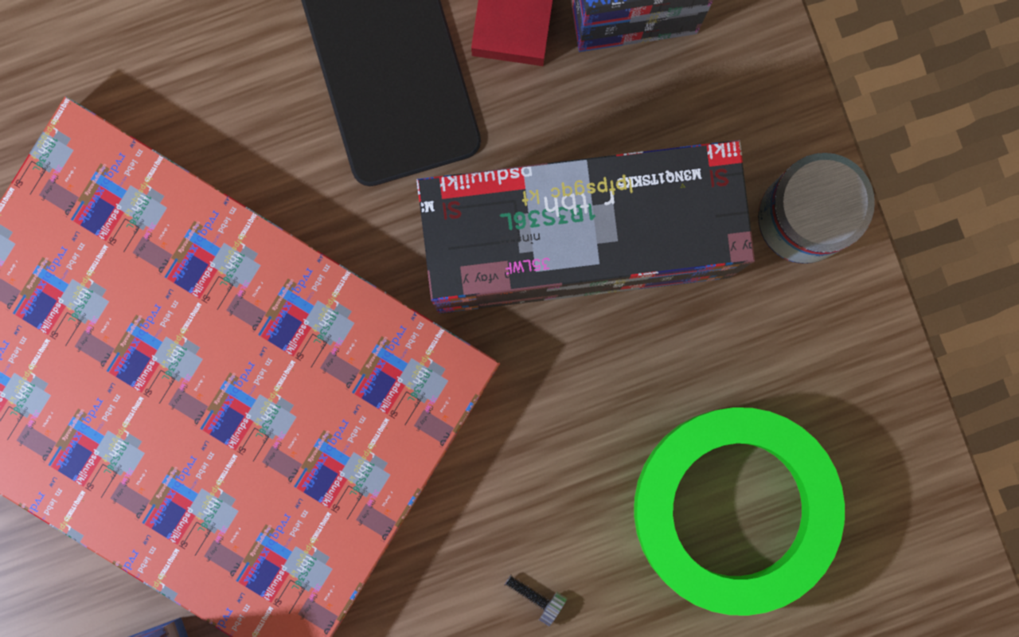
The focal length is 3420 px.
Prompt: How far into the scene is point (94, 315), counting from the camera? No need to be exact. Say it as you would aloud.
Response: six feet

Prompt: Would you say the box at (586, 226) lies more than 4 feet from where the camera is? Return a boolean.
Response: true

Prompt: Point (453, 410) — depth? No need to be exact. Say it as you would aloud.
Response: six feet

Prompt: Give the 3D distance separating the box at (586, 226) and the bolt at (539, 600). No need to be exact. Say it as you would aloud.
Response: one foot

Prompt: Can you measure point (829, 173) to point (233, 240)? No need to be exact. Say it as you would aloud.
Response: one foot

